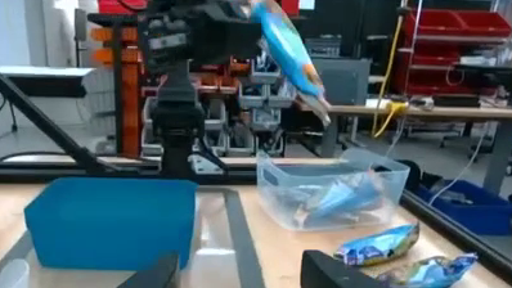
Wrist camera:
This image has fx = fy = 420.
**wrist view, fingers at the blue wrapped granola bar near (x=283, y=32), up or down?**
up

**What lateral correction lines the TCP up with the blue wrapped granola bar near (x=283, y=32) (inches)?**
right 2.5in

